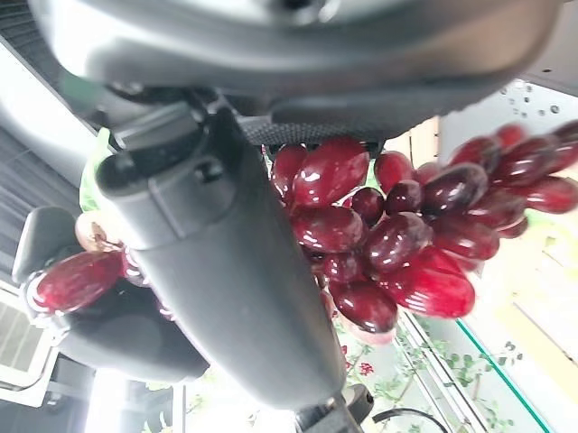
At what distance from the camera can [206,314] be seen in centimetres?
6.3

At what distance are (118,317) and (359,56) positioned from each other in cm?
13.8

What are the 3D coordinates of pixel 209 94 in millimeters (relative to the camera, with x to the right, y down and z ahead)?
(-16, -27, 56)

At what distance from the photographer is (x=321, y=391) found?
84mm

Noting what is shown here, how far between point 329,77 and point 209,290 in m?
0.051

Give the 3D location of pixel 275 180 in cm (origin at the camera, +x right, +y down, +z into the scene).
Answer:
(-0.4, -1.7, 10.4)

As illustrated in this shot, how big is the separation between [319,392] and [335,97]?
0.084 m

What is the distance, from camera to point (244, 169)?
0.060m

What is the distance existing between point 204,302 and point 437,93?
0.069m

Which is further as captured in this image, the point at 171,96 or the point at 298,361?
the point at 298,361

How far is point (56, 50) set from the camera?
4.5 cm

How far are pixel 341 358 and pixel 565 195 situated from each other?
0.107m

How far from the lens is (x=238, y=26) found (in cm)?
4.3

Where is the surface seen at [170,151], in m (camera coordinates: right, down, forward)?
(-0.023, -0.014, 0.054)

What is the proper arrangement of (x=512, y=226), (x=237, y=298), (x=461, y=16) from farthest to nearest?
(x=512, y=226) → (x=237, y=298) → (x=461, y=16)

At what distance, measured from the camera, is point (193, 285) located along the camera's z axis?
60 millimetres

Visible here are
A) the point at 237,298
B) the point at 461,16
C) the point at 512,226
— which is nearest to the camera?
the point at 461,16

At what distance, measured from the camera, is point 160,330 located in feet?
0.428

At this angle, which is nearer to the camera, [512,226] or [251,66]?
[251,66]

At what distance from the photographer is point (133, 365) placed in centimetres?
12.5

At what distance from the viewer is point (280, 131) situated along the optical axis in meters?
0.080

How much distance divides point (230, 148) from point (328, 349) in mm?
67

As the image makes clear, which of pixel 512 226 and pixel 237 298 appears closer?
pixel 237 298
